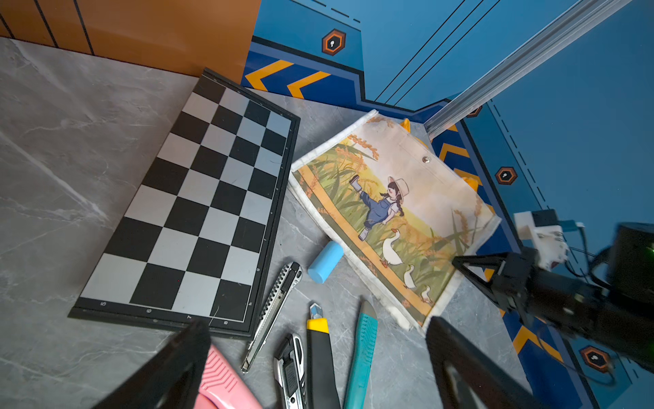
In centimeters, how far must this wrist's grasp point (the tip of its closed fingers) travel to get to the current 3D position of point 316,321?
23.9

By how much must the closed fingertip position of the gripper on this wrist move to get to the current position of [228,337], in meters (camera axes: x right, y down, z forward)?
(-0.097, 0.083, 0.143)

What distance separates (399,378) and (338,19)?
538 millimetres

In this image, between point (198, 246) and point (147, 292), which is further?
point (198, 246)

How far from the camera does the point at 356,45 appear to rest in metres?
0.416

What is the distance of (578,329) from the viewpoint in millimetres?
247

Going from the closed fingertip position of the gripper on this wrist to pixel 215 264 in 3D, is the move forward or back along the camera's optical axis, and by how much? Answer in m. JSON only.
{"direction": "forward", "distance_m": 0.157}

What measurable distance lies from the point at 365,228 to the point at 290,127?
20.3 centimetres

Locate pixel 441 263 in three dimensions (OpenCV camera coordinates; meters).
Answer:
(0.206, 0.100, 0.390)

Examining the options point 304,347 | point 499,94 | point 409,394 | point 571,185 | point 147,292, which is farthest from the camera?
point 499,94

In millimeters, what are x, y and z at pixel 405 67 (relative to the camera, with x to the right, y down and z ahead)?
(185, -271, 497)

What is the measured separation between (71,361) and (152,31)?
37.0 centimetres

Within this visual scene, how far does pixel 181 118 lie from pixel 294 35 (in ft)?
0.715

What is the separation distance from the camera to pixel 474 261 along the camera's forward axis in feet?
1.132

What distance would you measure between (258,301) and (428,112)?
2.210 feet

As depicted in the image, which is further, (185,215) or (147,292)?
(185,215)

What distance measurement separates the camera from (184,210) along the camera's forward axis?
0.841ft

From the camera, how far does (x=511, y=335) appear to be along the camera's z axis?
0.591 m

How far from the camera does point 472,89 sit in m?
0.614

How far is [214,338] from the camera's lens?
259mm

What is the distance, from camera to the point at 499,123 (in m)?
0.596

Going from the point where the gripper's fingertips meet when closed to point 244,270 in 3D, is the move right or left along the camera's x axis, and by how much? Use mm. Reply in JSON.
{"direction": "left", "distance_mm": 89}

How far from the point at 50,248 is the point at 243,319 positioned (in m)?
0.194

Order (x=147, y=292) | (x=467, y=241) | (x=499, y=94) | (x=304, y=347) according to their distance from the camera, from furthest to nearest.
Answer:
(x=499, y=94) > (x=467, y=241) > (x=304, y=347) > (x=147, y=292)

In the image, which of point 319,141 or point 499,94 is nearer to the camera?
point 319,141

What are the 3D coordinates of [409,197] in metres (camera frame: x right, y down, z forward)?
(0.170, -0.005, 0.439)

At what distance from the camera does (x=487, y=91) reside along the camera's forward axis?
595 millimetres
